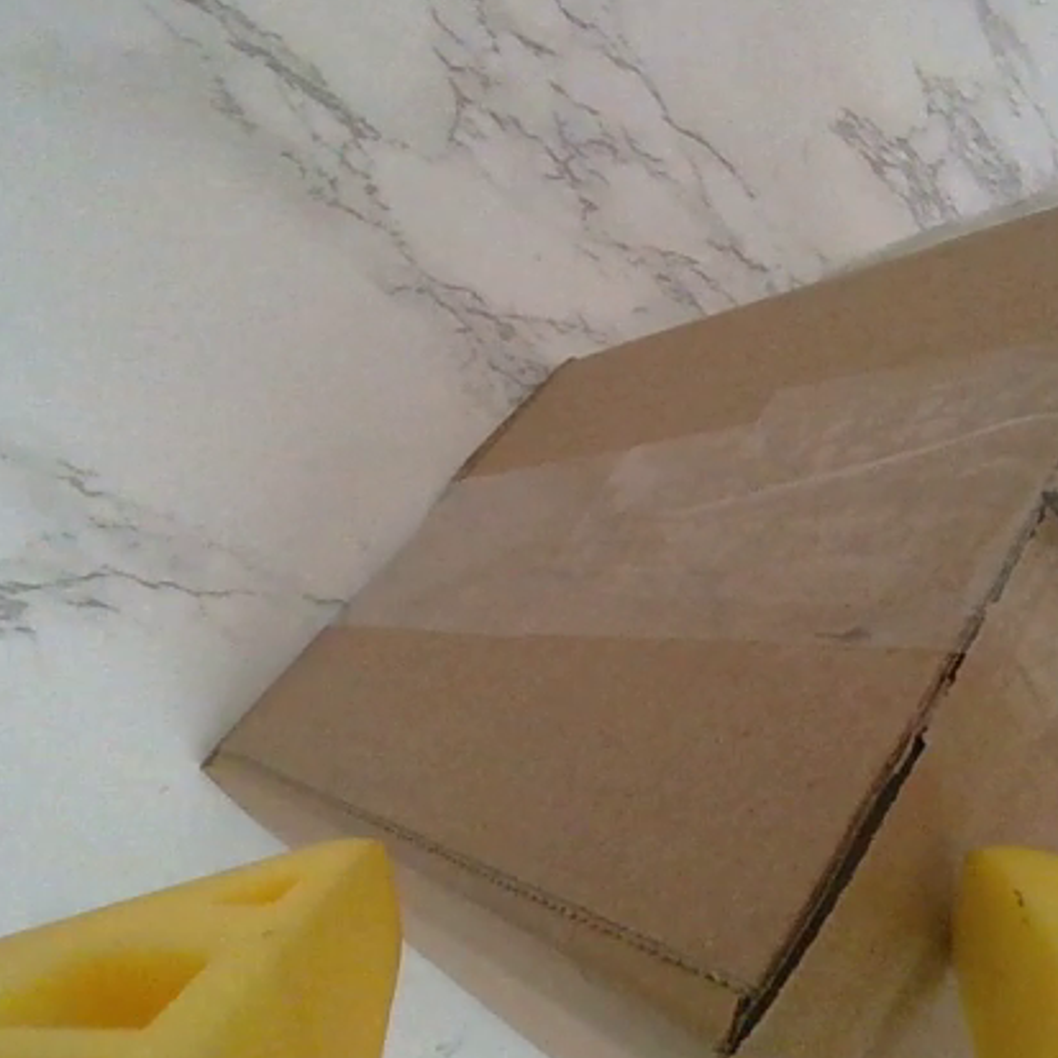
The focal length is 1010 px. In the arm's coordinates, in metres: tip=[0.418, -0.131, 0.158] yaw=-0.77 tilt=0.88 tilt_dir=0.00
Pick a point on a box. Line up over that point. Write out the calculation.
Box: at (741, 641)
Spot straight below the gripper: (677, 897)
Error right in the picture: about 0.017 m
Error up in the picture: about 0.024 m
Picture right, in the arm's axes = (cos(yaw), sin(yaw)) = (cos(-0.77), sin(-0.77)) = (0.718, -0.696)
Picture up, in the arm's axes = (-sin(yaw), cos(yaw)) = (0.696, 0.718)
Move = error right * picture right + error up * picture up = 0.017 * (0.718, -0.696) + 0.024 * (0.696, 0.718) = (0.029, 0.005) m
Target = tip + move = (0.418, -0.131) + (0.029, 0.005) = (0.447, -0.126) m
Distance to move = sqrt(0.029^2 + 0.005^2) = 0.029 m
Lined up to begin with (within 0.02 m)? 0.029 >= 0.02, so no
